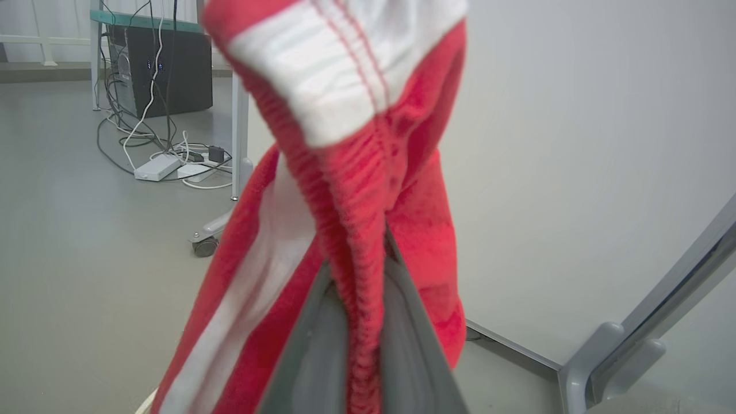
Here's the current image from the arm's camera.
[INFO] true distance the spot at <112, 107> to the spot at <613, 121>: 2034 mm
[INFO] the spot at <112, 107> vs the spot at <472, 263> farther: the spot at <112, 107>
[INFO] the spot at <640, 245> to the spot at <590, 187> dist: 136 mm
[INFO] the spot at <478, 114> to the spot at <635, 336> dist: 530 mm
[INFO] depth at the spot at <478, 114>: 504 mm
